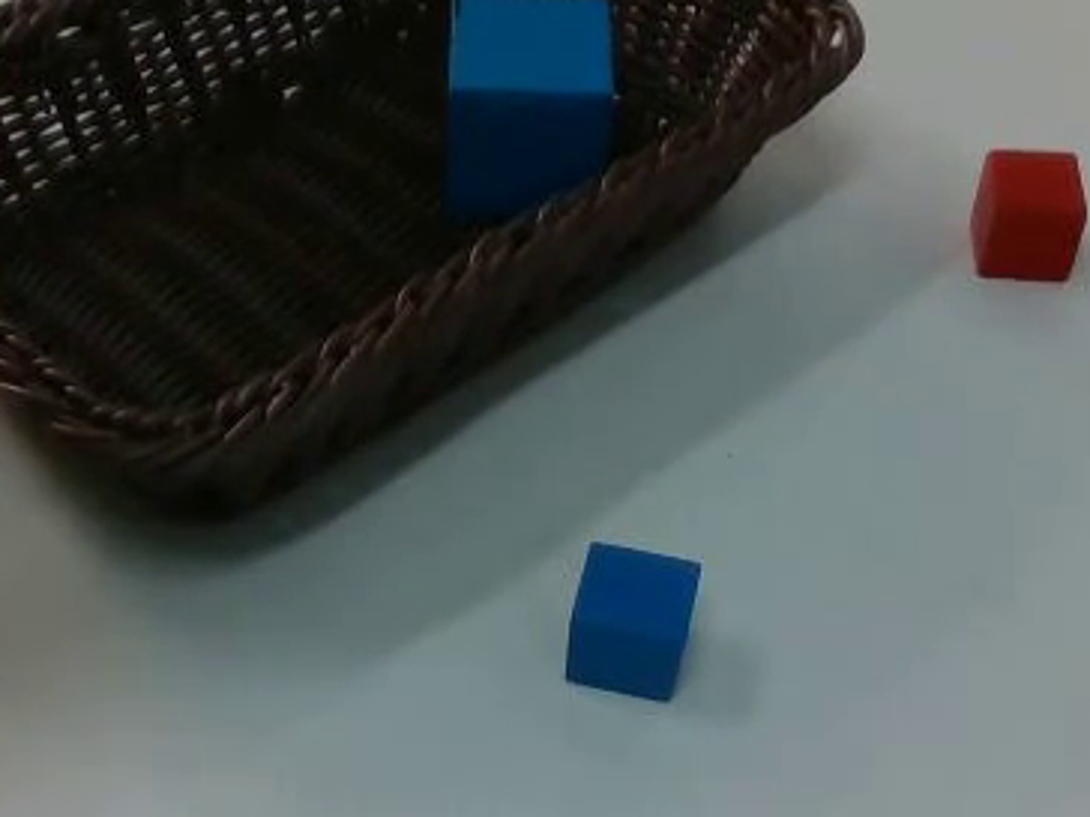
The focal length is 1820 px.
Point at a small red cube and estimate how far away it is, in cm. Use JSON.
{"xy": [1028, 219], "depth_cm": 57.1}
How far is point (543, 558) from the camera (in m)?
0.51
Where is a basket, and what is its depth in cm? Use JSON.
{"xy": [148, 184], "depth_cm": 60.9}
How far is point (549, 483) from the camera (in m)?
0.53
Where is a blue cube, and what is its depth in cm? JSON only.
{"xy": [528, 79], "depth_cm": 55.2}
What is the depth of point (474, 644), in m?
0.49
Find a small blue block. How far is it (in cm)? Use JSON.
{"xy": [636, 603], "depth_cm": 46.0}
